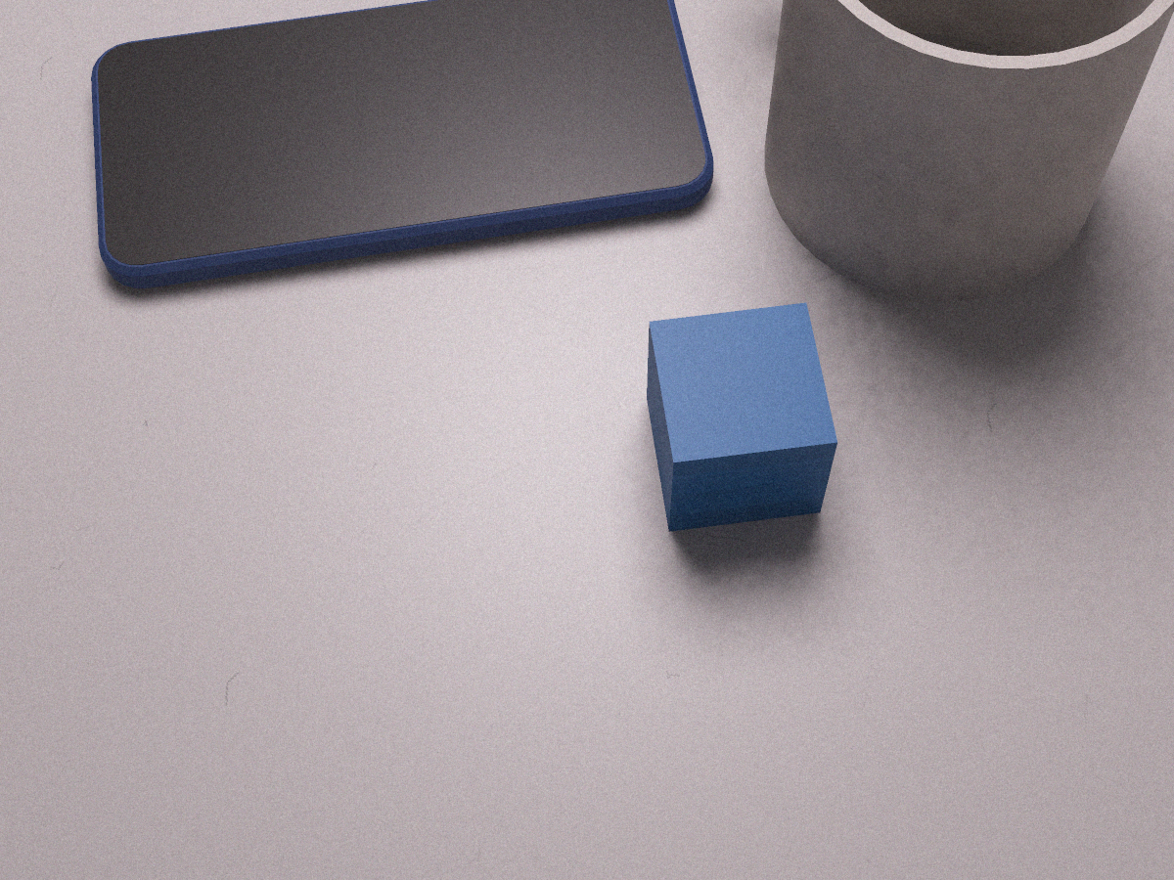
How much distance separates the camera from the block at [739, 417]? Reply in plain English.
Its depth is about 0.340 m.

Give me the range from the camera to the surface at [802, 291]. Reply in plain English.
It's about 0.392 m away.

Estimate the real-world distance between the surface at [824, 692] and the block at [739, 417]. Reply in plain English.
It's about 0.059 m.

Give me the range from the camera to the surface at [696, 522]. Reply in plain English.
That's 0.362 m.

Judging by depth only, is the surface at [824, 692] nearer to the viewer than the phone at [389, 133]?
yep

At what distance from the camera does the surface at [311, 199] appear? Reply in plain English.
The camera is 0.395 m from the surface at [311, 199].

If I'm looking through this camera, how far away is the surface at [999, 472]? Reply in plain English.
The depth is 0.370 m.

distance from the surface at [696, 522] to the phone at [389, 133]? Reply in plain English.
0.120 m or so.

